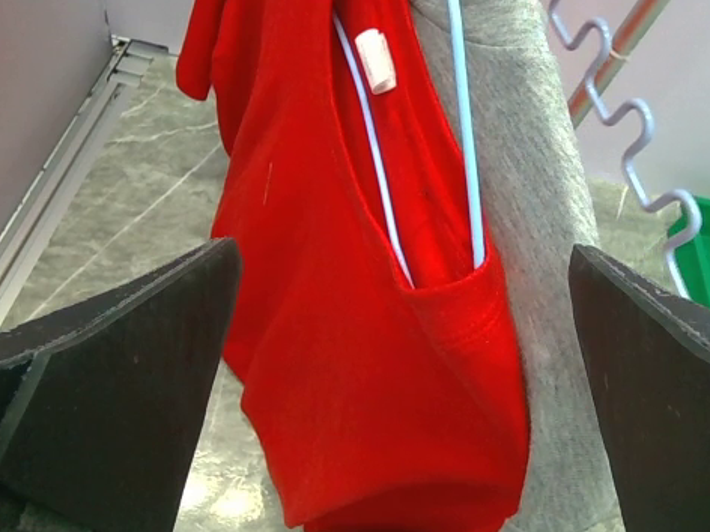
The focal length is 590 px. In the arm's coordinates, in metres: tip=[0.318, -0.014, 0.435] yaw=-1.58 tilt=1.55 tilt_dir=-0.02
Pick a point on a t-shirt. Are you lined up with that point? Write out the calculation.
T-shirt: at (384, 400)
Where the gripper would land, going straight down: (259, 518)
Offset right in the image ≈ 0.031 m
Offset up in the image ≈ 0.012 m
Image right, in the arm's axes = (cos(yaw), sin(yaw)) = (cos(-1.58), sin(-1.58)) = (-0.009, -1.000)
Image up, in the arm's axes = (-sin(yaw), cos(yaw)) = (1.000, -0.009)
Move = offset right × image right + offset up × image up = 0.031 × (-0.009, -1.000) + 0.012 × (1.000, -0.009) = (0.012, -0.031) m
Target = tip + move = (0.318, -0.014) + (0.012, -0.031) = (0.330, -0.045) m
Distance to move = √(0.012² + (-0.031)²) = 0.033 m
Lined up (within 0.02 m)? 0.033 ≥ 0.02, so no
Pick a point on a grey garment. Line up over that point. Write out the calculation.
Grey garment: at (537, 205)
Where the gripper would land, going straight down: (259, 518)
Offset right in the image ≈ 0.046 m
Offset up in the image ≈ 0.033 m
Image right, in the arm's axes = (cos(yaw), sin(yaw)) = (cos(-1.58), sin(-1.58)) = (-0.009, -1.000)
Image up, in the arm's axes = (-sin(yaw), cos(yaw)) = (1.000, -0.009)
Move = offset right × image right + offset up × image up = 0.046 × (-0.009, -1.000) + 0.033 × (1.000, -0.009) = (0.033, -0.046) m
Target = tip + move = (0.318, -0.014) + (0.033, -0.046) = (0.351, -0.060) m
Distance to move = √(0.033² + (-0.046)²) = 0.057 m
Lined up to begin with (within 0.02 m)? 0.057 ≥ 0.02, so no
